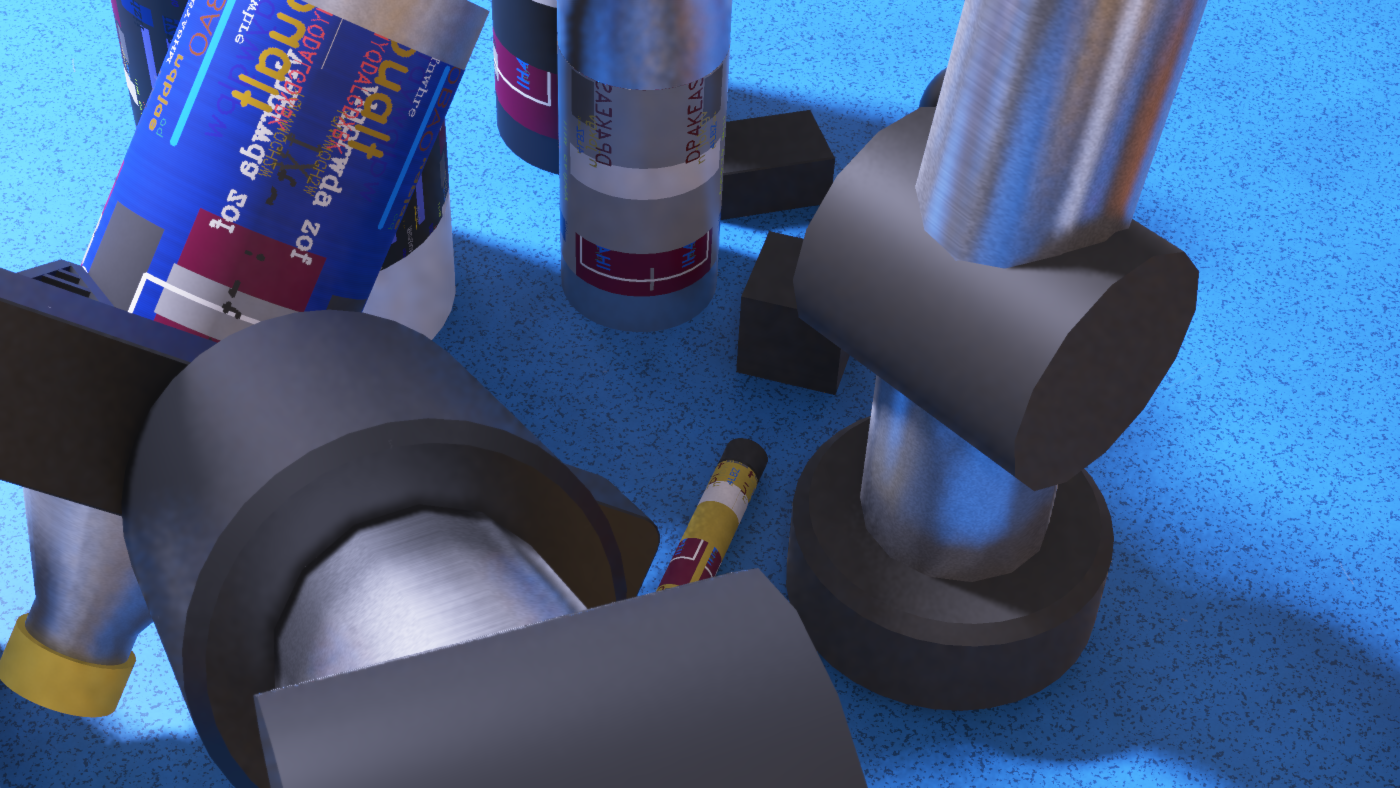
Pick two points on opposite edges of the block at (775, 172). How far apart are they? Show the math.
True span ≈ 3.2 cm
Endpoints: (767, 116), (781, 210)
Span in the image = √((781 - 767)² + (210 - 116)²) = 95 px
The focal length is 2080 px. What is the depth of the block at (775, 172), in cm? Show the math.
Distance from the camera = focal length · true span / span in the image = 2080 · 3.2 / 95 = 70.1 cm
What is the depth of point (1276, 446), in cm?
61.9
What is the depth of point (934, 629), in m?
0.522
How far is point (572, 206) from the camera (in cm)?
62.2
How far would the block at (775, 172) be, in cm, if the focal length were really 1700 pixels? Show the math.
Distance from the camera = focal length · true span / span in the image = 1700 · 3.2 / 95 = 57.3 cm
